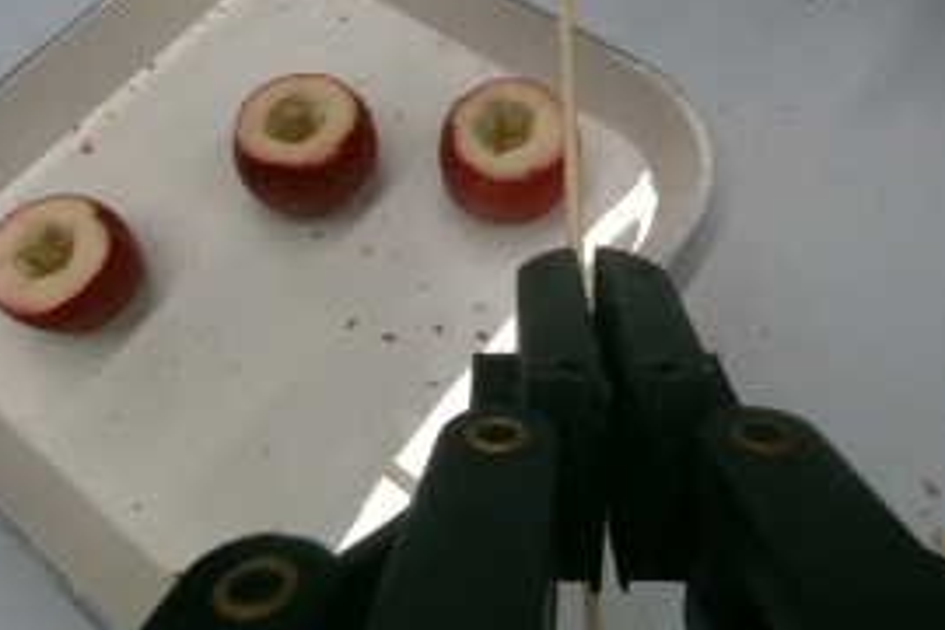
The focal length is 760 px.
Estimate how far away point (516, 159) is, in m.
0.157
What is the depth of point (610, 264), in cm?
9.5
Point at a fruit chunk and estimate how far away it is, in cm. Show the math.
Location: (61, 267)
Edges: (10, 213), (114, 317)
Span in the image = sqrt((114 - 10)**2 + (317 - 213)**2) = 147 px
Real span ~ 3.0 cm
Distance = focal length * real span / span in the image = 760 * 3.0 / 147 = 15.5 cm
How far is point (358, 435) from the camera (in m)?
0.153
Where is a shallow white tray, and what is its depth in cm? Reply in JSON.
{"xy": [194, 428], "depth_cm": 15.5}
